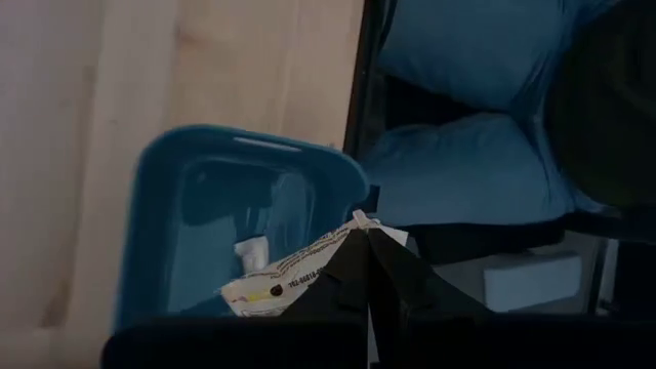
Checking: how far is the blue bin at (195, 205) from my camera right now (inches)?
10.3 inches
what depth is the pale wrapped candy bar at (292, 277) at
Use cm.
12.0 centimeters
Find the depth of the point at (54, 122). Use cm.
22.8 centimeters
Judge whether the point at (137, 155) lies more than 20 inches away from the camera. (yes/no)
no
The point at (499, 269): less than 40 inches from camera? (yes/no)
yes
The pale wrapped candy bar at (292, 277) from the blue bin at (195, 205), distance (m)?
0.170 meters
